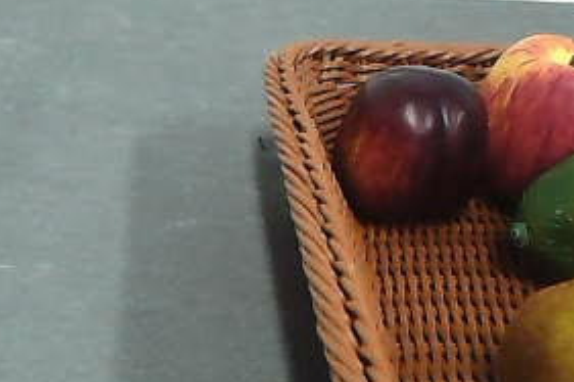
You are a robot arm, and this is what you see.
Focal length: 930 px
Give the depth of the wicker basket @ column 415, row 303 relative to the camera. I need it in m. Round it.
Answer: 0.35 meters.
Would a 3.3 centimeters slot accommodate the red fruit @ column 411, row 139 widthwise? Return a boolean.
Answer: False
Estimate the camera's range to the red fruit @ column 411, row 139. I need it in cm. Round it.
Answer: 36 centimeters.
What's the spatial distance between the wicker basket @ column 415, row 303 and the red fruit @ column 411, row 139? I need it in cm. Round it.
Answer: 7 centimeters.
